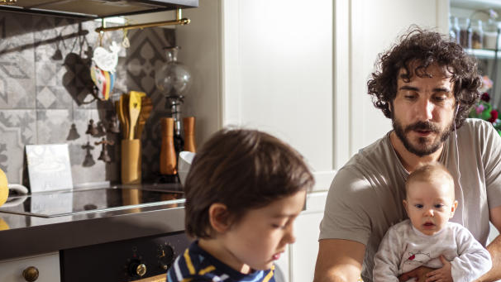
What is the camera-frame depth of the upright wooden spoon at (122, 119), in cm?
286.7
